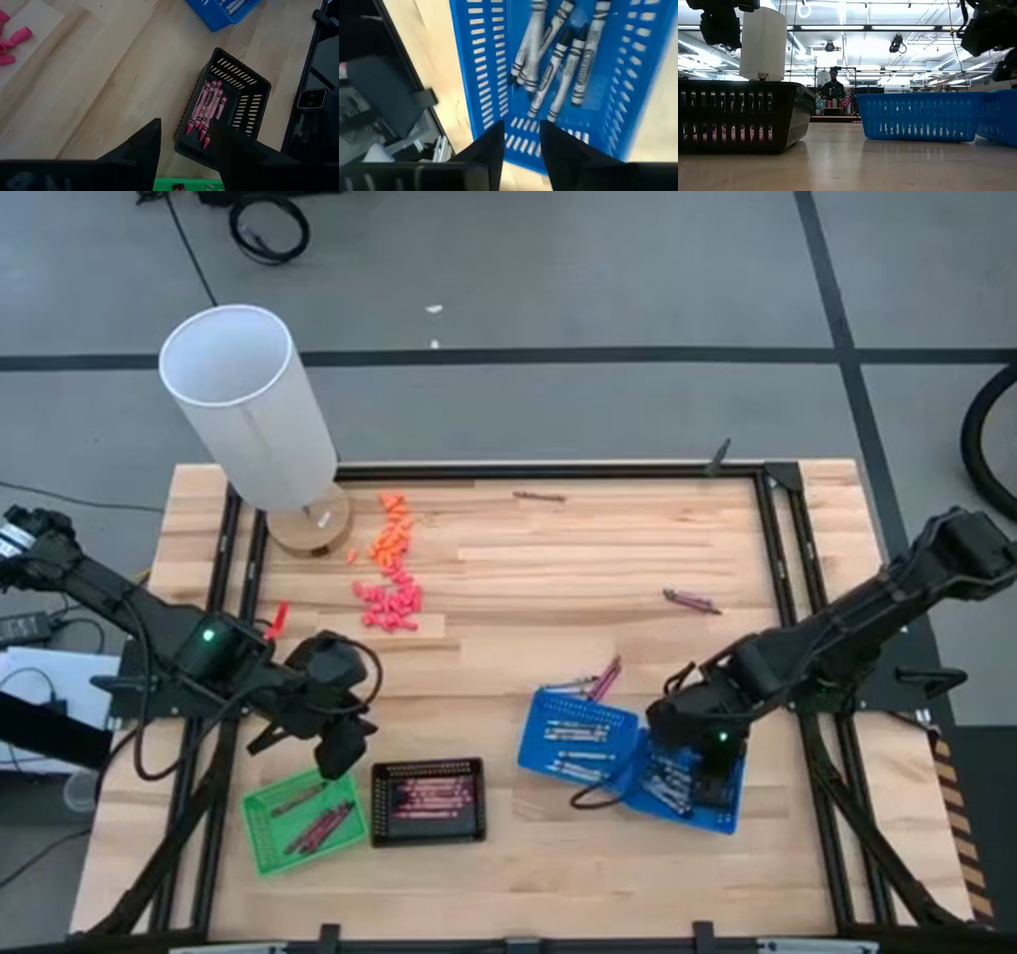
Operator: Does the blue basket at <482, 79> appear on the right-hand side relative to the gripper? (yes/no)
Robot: no
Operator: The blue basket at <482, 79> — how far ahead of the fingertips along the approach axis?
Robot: 4.2cm
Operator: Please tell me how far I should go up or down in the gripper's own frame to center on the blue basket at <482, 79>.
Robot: 1.9cm up
